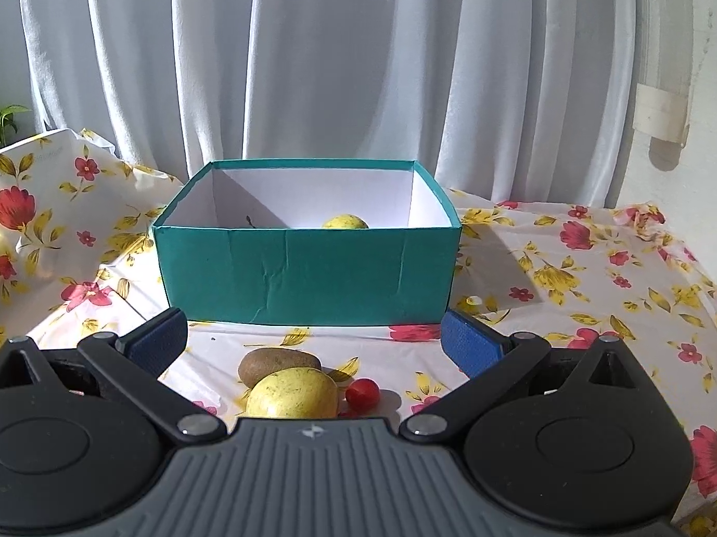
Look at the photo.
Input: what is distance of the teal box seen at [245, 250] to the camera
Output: ~33.8 centimetres.
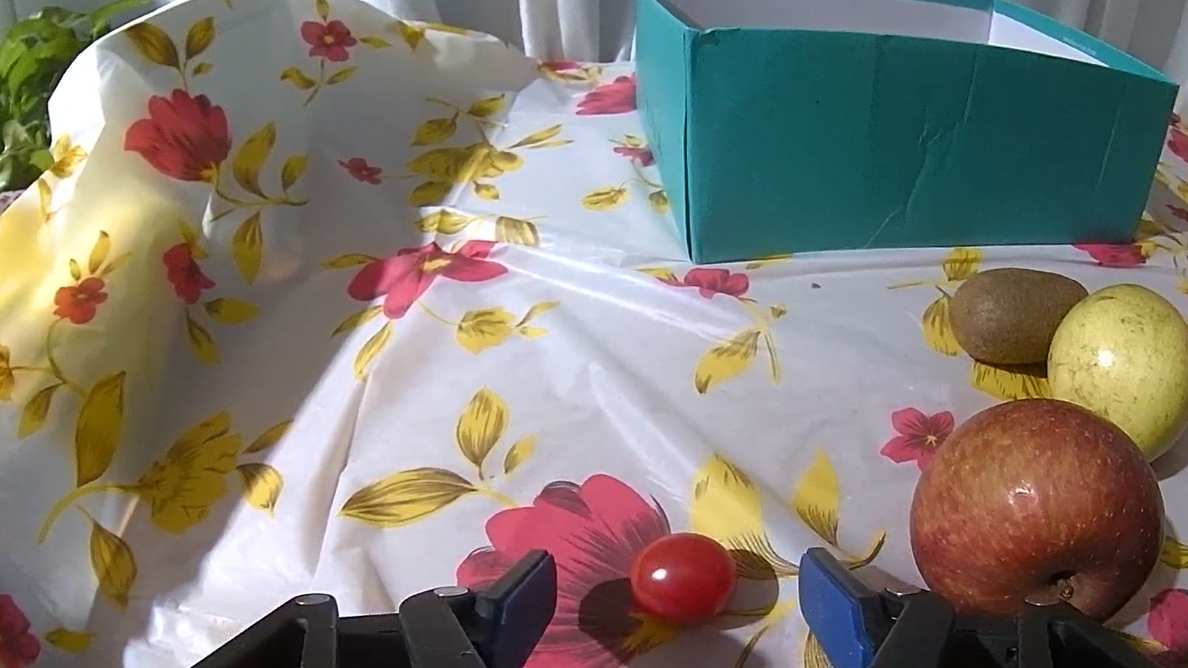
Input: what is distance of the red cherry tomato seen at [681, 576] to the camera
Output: ~15.4 centimetres.
